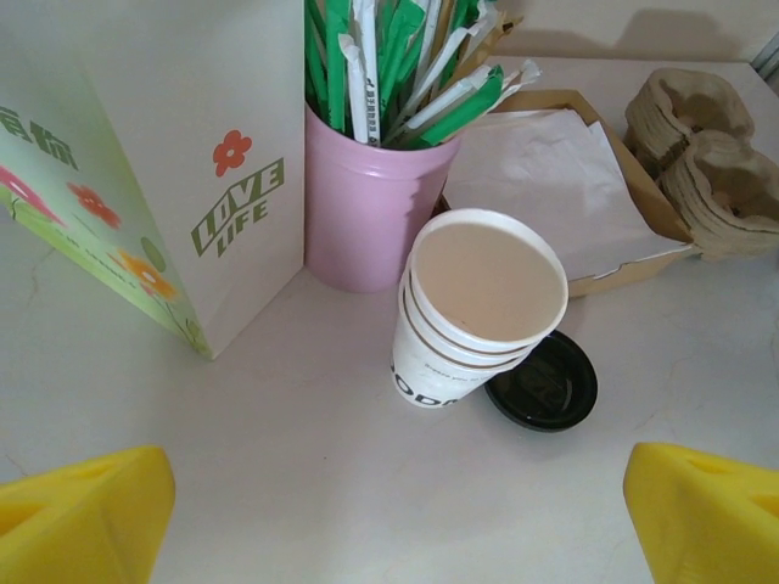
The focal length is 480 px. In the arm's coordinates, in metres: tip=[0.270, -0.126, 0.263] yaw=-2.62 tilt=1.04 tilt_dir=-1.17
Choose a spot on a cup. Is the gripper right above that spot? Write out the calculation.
Cup: pixel (371, 197)
Spot straight below the gripper: (321, 559)
Gap right in the image ≈ 0.011 m
Gap up in the image ≈ 0.196 m
Image right, in the arm's axes = (cos(yaw), sin(yaw)) = (cos(-2.62), sin(-2.62)) = (-0.867, -0.498)
Image up, in the arm's axes = (-sin(yaw), cos(yaw)) = (0.498, -0.867)
Move = gap right × image right + gap up × image up = 0.011 × (-0.867, -0.498) + 0.196 × (0.498, -0.867) = (0.088, -0.175) m
New position = tip + move = (0.270, -0.126) + (0.088, -0.175) = (0.358, -0.301) m
Distance to move = √(0.088² + (-0.175)²) = 0.196 m
Lined up (within 0.02 m)? 0.196 ≥ 0.02, so no
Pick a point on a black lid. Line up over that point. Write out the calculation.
Black lid: pixel (548, 394)
Spot straight below the gripper: (321, 559)
Gap right in the image ≈ 0.168 m
Gap up in the image ≈ 0.114 m
Image right, in the arm's axes = (cos(yaw), sin(yaw)) = (cos(-2.62), sin(-2.62)) = (-0.867, -0.498)
Image up, in the arm's axes = (-sin(yaw), cos(yaw)) = (0.498, -0.867)
Move = gap right × image right + gap up × image up = 0.168 × (-0.867, -0.498) + 0.114 × (0.498, -0.867) = (-0.089, -0.183) m
New position = tip + move = (0.270, -0.126) + (-0.089, -0.183) = (0.181, -0.309) m
Distance to move = √((-0.089)² + (-0.183)²) = 0.203 m
Lined up before moving (within 0.02 m)? 0.203 ≥ 0.02, so no
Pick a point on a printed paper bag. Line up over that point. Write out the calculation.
Printed paper bag: pixel (152, 114)
Spot straight below the gripper: (321, 559)
Gap right in the image ≈ -0.086 m
Gap up in the image ≈ 0.131 m
Image right, in the arm's axes = (cos(yaw), sin(yaw)) = (cos(-2.62), sin(-2.62)) = (-0.867, -0.498)
Image up, in the arm's axes = (-sin(yaw), cos(yaw)) = (0.498, -0.867)
Move = gap right × image right + gap up × image up = -0.086 × (-0.867, -0.498) + 0.131 × (0.498, -0.867) = (0.140, -0.071) m
New position = tip + move = (0.270, -0.126) + (0.140, -0.071) = (0.410, -0.197) m
Distance to move = √(0.140² + (-0.071)²) = 0.157 m
Lined up before moving (within 0.02 m)? 0.157 ≥ 0.02, so no
